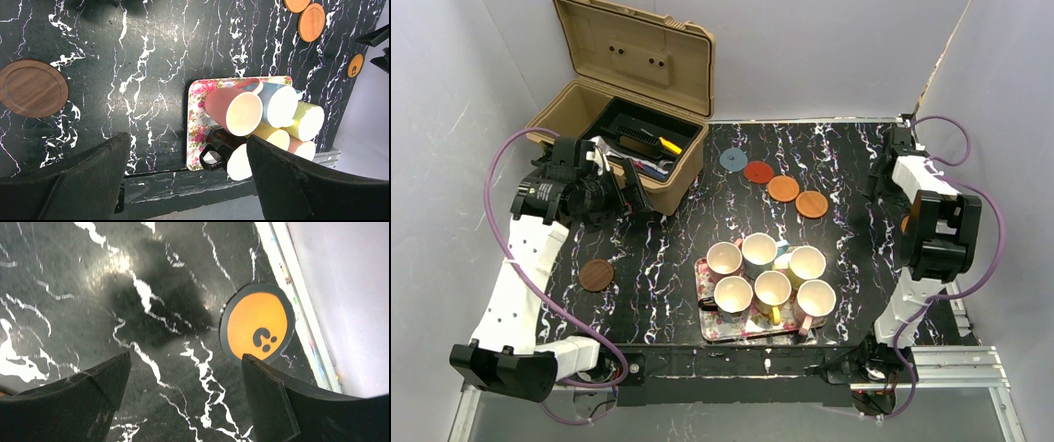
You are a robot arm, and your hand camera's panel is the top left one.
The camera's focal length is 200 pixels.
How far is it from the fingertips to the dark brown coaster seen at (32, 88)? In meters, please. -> roughly 0.284 meters
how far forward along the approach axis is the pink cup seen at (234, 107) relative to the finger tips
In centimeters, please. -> roughly 14.5 centimeters
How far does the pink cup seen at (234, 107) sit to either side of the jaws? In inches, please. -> 3.0 inches right
